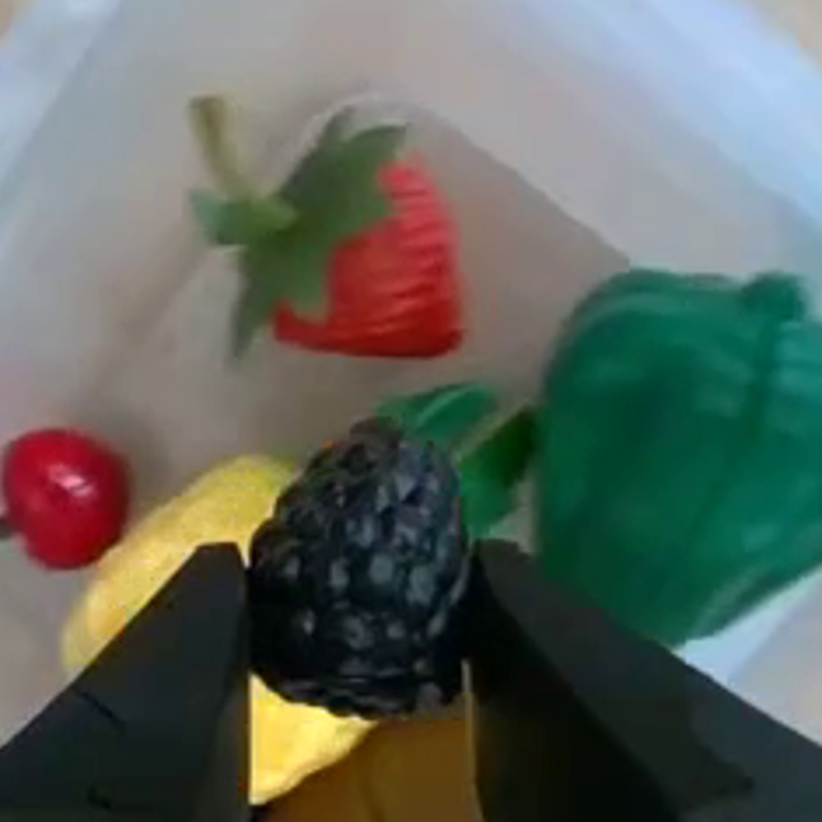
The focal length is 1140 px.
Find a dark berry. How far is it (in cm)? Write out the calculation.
Location: (358, 561)
Opposite edges: (360, 424), (360, 715)
Size in the image = 715 - 424 = 291 px
Real size ~ 2.6 cm
Depth = focal length * real size / size in the image = 1140 * 2.6 / 291 = 10.2 cm
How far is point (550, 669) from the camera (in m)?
0.079
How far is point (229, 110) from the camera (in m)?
0.190
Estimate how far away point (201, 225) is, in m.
0.195
